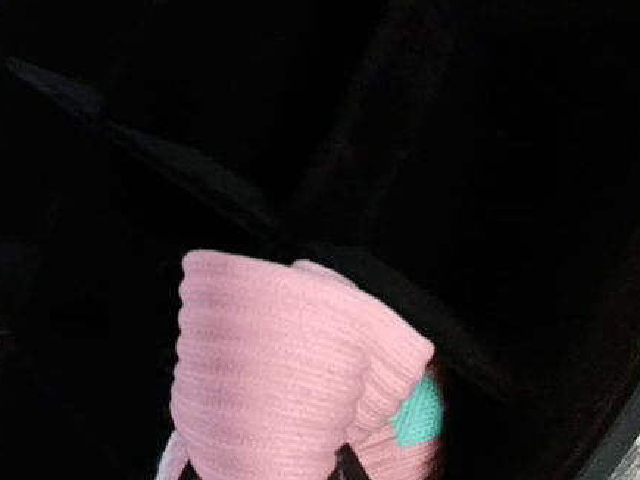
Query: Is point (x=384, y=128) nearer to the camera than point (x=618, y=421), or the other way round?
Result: point (x=618, y=421)
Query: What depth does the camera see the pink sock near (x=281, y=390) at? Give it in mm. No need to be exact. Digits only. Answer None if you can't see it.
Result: 75
